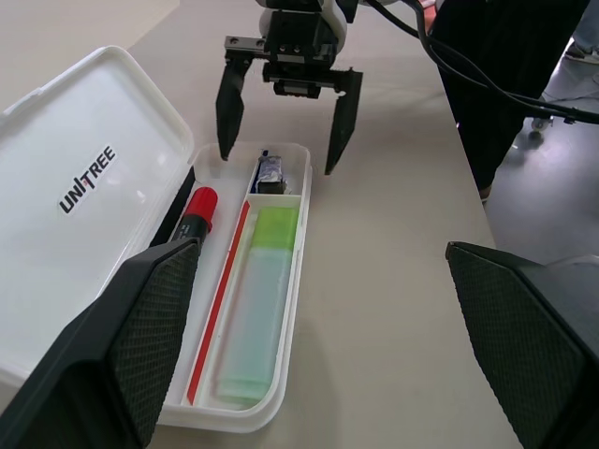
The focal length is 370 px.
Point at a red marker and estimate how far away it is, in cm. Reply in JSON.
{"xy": [197, 222], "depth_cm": 24.0}
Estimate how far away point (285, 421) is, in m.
0.162
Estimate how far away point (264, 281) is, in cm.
21.1
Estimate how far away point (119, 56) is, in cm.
26.2
